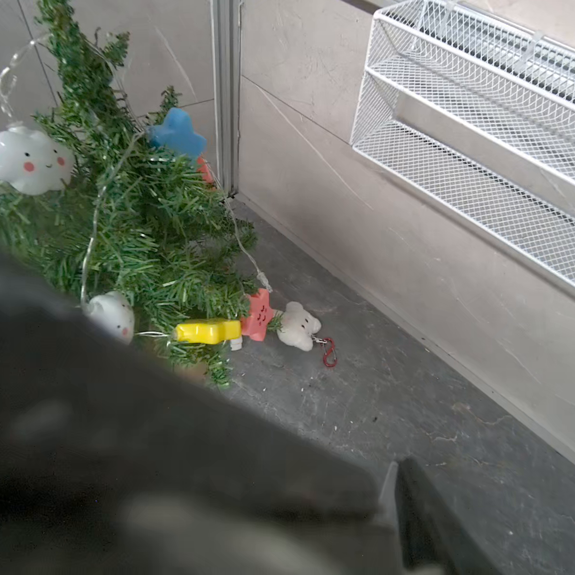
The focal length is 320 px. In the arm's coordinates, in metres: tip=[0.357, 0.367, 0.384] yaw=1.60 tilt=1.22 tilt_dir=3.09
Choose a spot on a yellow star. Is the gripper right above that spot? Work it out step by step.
Yellow star: pixel (207, 331)
Going straight down, the gripper lands at: (257, 570)
Offset right in the picture ≈ -0.080 m
Offset up in the picture ≈ 0.141 m
Picture right, in the arm's axes = (cos(yaw), sin(yaw)) = (cos(1.60), sin(1.60)) = (-0.029, 1.000)
Picture up, in the arm's axes = (-sin(yaw), cos(yaw)) = (-1.000, -0.029)
Move = offset right * picture right + offset up * picture up = -0.080 * (-0.029, 1.000) + 0.141 * (-1.000, -0.029) = (-0.139, -0.084) m
Goal = tip + move = (0.357, 0.367) + (-0.139, -0.084) = (0.218, 0.283) m
Length of the move = sqrt((-0.139)^2 + (-0.084)^2) = 0.162 m
Lined up (within 0.02 m)? 0.162 >= 0.02, so no
